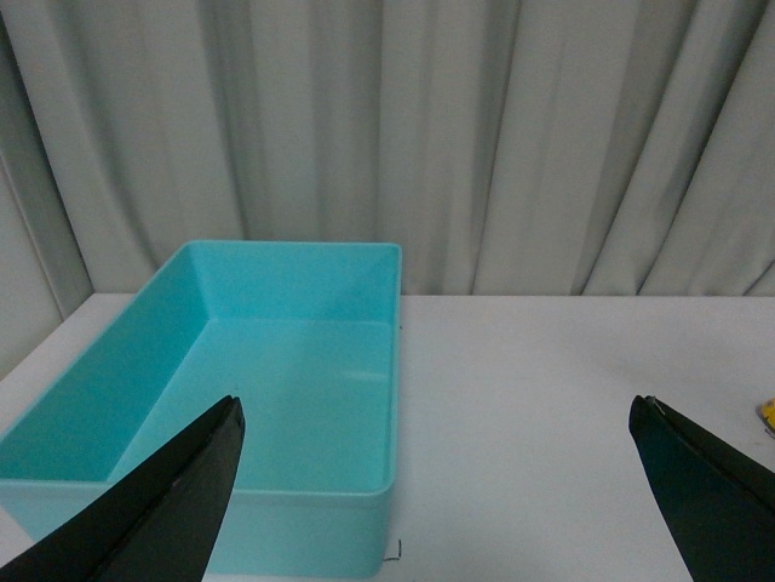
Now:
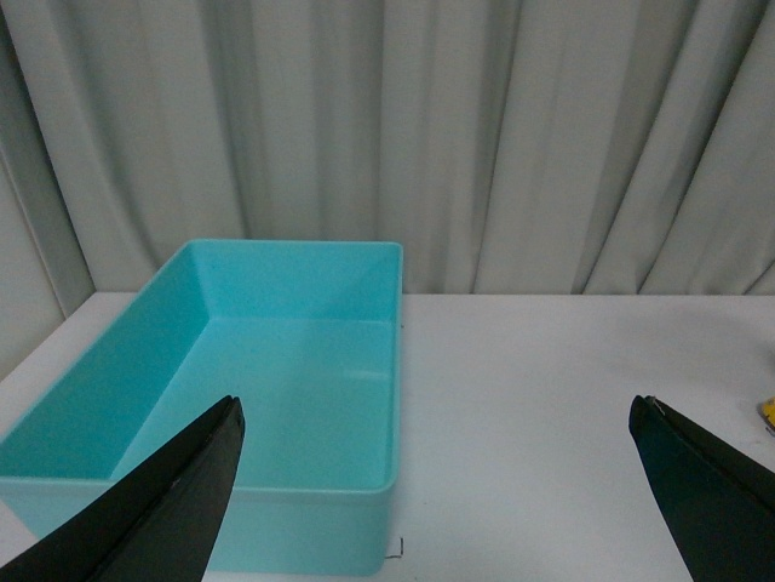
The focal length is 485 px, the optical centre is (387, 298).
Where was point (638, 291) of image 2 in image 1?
[638, 292]
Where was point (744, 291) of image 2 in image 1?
[743, 292]
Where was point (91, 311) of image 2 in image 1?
[89, 312]
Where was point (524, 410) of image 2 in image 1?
[524, 411]
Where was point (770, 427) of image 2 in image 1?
[769, 428]
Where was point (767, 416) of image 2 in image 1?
[766, 418]
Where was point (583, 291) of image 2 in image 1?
[582, 292]
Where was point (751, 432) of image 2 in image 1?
[750, 434]
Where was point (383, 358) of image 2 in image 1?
[382, 359]
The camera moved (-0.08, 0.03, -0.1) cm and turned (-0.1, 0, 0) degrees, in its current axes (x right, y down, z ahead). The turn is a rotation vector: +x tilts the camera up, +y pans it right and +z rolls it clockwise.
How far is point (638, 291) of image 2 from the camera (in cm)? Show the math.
Match in image 1: (638, 292)
Lens distortion: small
Without the rotation = (638, 292) rotated by (0.1, 0, 0) degrees = (638, 291)
Parallax in x = 638 - 638 = 0 px, too small to triangulate
Depth by eye ≈ 65.6 cm
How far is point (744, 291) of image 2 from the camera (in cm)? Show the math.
Match in image 1: (743, 292)
Lens distortion: small
Without the rotation = (743, 292) rotated by (0.1, 0, 0) degrees = (743, 291)
Parallax in x = 743 - 744 = -1 px, too small to triangulate
Depth by eye ≈ 65.4 cm
